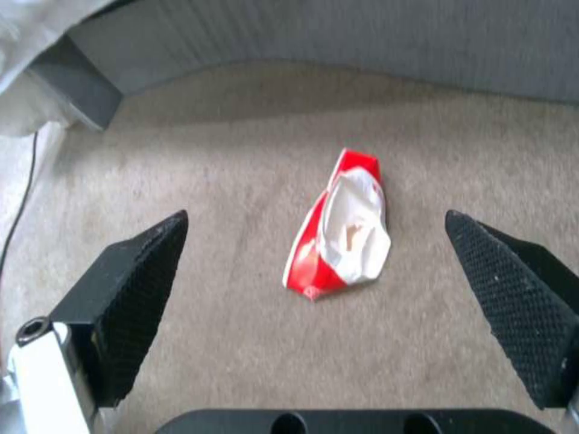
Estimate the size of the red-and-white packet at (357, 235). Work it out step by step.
Physical size ≈ 10.7 cm
Endpoints: (309, 211), (388, 251)
Apparent size = √((388 − 309)² + (251 − 211)²) = 89 px
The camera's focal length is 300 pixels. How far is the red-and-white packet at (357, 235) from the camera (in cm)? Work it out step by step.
Distance from the camera = focal length × physical size ÷ apparent size = 300 × 10.7 ÷ 89 = 36.1 cm
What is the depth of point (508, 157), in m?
0.35
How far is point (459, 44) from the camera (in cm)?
35.0
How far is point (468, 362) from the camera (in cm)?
29.5
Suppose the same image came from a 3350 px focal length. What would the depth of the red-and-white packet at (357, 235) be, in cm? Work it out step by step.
Distance from the camera = focal length × physical size ÷ apparent size = 3350 × 10.7 ÷ 89 = 402.8 cm
